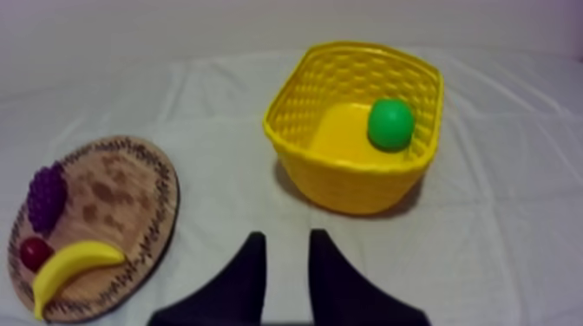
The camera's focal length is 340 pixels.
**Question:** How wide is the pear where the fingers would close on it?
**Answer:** 2 inches.

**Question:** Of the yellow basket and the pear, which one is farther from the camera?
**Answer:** The pear.

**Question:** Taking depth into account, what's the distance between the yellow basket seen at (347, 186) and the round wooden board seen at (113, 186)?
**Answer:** 13 inches.

